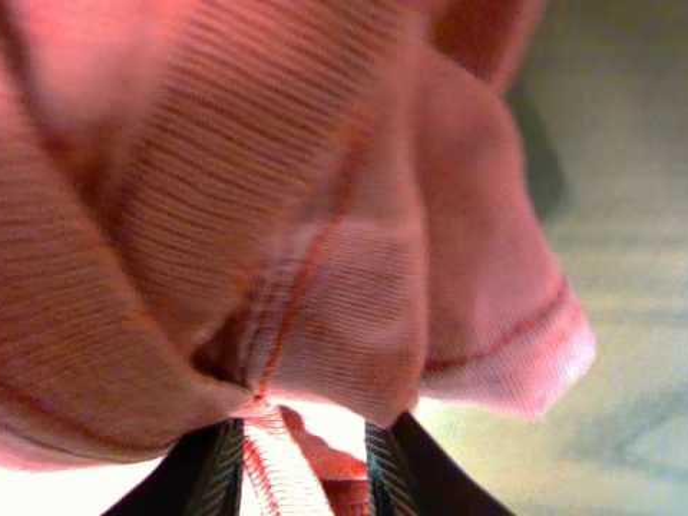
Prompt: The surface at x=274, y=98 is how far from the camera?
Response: 0.071 m

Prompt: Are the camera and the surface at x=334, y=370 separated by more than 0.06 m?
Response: yep

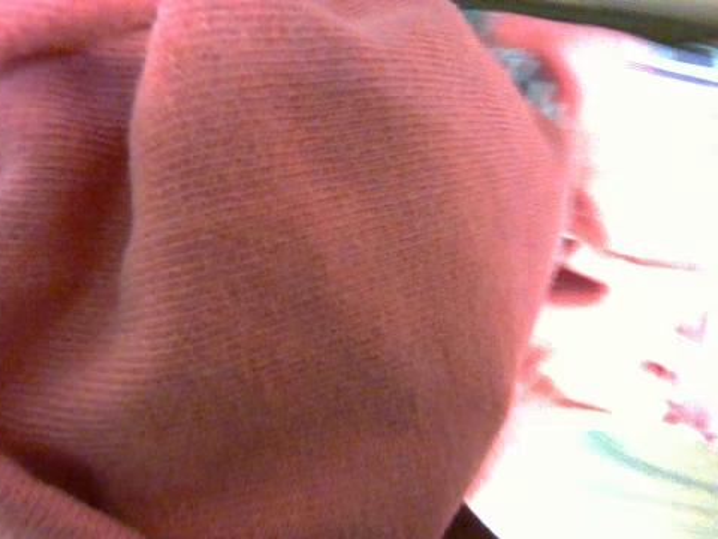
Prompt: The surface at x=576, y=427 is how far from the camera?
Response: 0.234 m

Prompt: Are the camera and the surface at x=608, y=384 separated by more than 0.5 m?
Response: nope

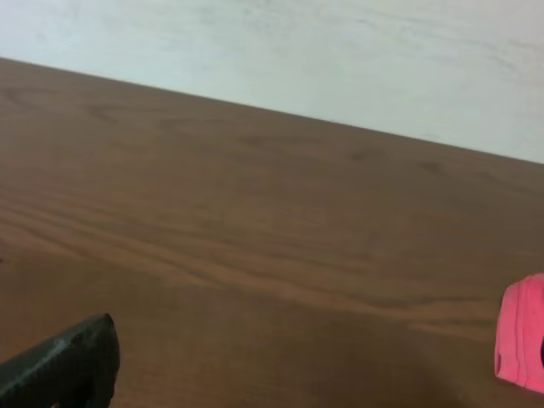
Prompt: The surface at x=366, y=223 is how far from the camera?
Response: 0.412 m

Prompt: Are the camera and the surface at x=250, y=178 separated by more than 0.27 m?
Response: yep

